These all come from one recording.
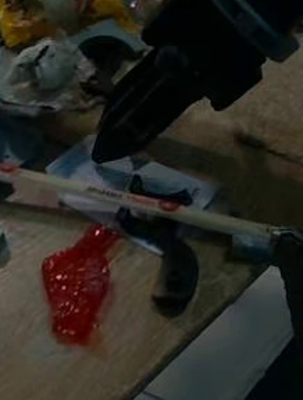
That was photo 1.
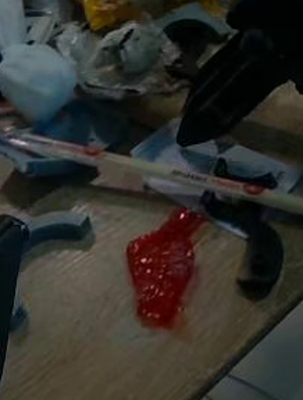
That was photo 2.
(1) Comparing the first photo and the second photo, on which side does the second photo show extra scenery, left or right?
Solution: left
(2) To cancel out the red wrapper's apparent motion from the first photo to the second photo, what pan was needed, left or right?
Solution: right
